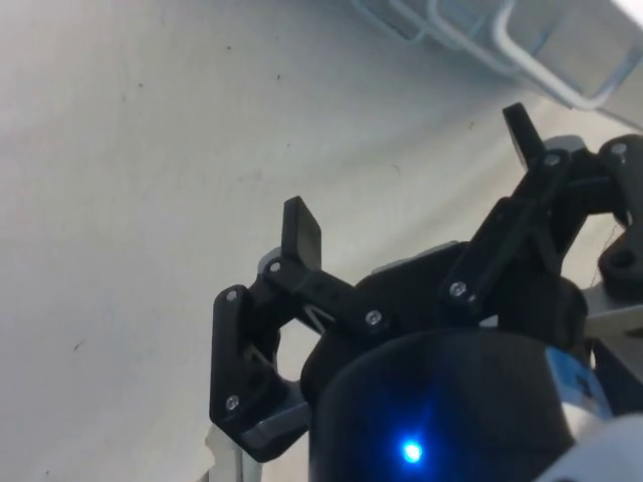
| the point at 288,347 observed depth | 652 millimetres. |
| the point at 183,192 distance from viewpoint | 554 millimetres. |
| lens-to-point at 214,242 distance | 582 millimetres. |
| the point at 362,44 z distance from camera | 522 millimetres. |
| the point at 222,260 depth estimate | 592 millimetres. |
